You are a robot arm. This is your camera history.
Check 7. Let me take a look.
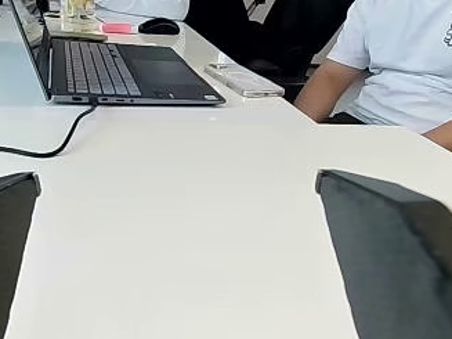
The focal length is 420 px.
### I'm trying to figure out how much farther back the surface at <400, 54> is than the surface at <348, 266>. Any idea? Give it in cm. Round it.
87 cm.

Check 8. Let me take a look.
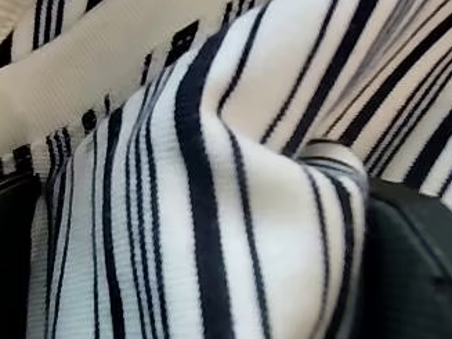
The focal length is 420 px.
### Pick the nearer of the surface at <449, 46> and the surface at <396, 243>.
The surface at <396, 243>.

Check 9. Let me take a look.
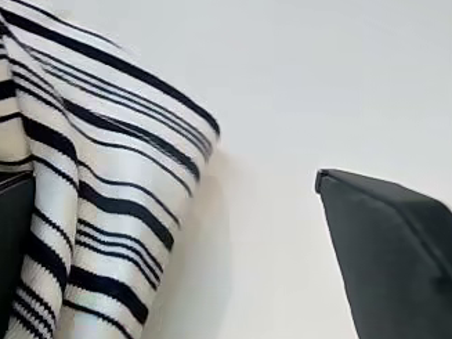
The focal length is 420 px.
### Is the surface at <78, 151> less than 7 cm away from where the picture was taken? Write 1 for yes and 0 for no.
0

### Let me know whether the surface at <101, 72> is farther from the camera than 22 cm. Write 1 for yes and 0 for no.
0

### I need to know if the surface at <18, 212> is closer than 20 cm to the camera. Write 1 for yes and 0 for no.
1

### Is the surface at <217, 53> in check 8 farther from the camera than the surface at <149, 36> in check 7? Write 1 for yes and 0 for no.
0

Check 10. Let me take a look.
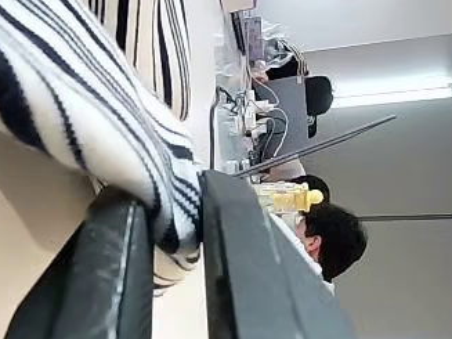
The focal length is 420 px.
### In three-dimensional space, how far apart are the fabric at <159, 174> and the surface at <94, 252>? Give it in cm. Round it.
2 cm.

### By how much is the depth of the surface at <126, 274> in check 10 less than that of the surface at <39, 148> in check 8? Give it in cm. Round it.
3 cm.

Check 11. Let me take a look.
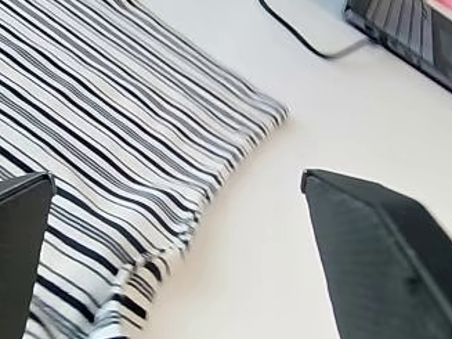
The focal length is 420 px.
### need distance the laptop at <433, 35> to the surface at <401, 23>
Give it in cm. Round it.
7 cm.

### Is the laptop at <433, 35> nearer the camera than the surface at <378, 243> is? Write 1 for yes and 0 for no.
0

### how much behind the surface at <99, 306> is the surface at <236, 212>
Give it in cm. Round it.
7 cm.

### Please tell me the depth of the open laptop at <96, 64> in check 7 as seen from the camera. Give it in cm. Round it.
67 cm.

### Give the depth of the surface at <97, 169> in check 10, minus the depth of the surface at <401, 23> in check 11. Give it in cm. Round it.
-47 cm.

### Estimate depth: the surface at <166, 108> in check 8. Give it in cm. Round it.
7 cm.

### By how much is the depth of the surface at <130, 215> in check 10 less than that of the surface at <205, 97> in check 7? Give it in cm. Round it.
54 cm.

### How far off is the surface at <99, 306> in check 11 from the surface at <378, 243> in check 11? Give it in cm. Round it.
12 cm.

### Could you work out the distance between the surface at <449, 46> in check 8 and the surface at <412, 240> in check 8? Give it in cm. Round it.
6 cm.

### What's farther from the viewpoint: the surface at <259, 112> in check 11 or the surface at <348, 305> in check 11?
The surface at <259, 112> in check 11.

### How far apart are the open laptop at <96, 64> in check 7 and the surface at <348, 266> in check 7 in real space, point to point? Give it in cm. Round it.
66 cm.

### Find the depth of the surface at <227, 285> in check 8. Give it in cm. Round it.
6 cm.

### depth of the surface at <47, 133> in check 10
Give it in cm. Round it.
7 cm.

